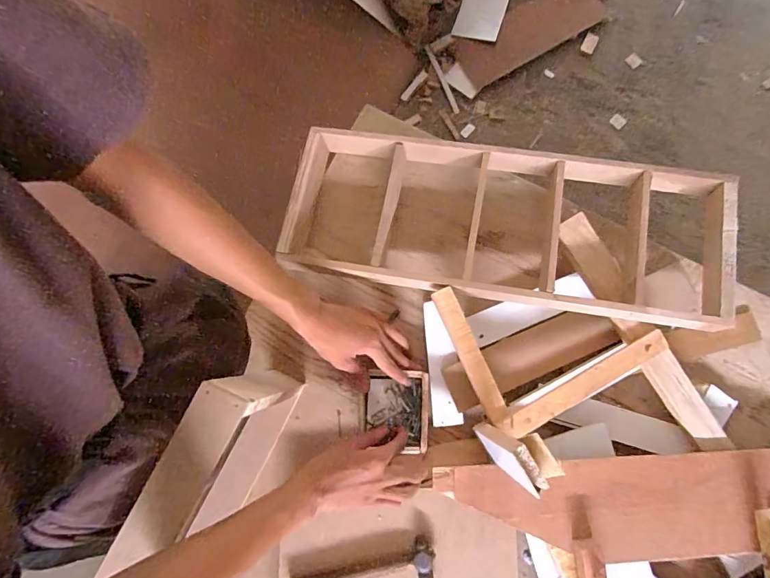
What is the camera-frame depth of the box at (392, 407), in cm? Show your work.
Edge pixels: (410, 370), (410, 454)
Real size parallel to the image plane ≈ 11.7 cm
Size in pixels = 454 − 370 = 84 px
Focal length ≈ 430 px
Depth = focal length × real size ÷ size in pixels = 430 × 11.7 ÷ 84 = 59.9 cm
